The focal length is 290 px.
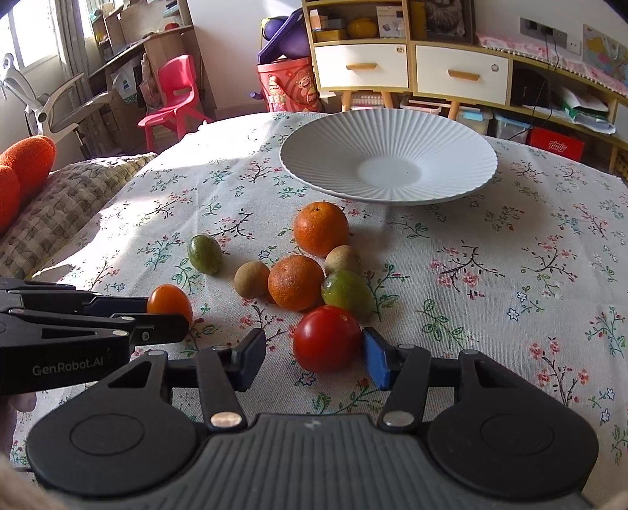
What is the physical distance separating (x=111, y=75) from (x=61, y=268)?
1.98 metres

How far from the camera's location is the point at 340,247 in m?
0.20

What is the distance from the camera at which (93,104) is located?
111.0 cm

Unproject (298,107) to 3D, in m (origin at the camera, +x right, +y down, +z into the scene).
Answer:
(-0.061, -0.712, 1.167)

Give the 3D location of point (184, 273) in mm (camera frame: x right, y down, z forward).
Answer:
(-108, 6, 231)

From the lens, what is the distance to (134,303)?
0.17 metres

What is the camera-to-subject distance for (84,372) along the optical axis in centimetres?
8.0

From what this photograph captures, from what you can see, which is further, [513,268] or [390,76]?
[390,76]

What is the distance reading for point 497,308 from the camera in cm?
16.7

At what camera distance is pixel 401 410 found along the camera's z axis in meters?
0.06

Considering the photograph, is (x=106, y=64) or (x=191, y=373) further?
(x=106, y=64)

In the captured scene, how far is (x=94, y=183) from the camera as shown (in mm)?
360

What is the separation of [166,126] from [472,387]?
176.7 centimetres

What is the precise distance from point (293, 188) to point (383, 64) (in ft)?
3.15

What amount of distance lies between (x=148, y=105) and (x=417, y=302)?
1.79 m

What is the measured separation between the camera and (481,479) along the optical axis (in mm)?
34

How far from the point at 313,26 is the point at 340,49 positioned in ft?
0.49

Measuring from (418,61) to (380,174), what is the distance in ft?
3.03

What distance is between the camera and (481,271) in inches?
7.32

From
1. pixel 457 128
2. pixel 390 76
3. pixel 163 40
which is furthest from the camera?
pixel 163 40

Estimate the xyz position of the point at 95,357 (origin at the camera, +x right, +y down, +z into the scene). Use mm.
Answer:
(-82, 35, 85)

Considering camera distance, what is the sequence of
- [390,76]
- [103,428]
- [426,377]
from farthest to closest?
[390,76] → [426,377] → [103,428]

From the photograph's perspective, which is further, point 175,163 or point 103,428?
point 175,163
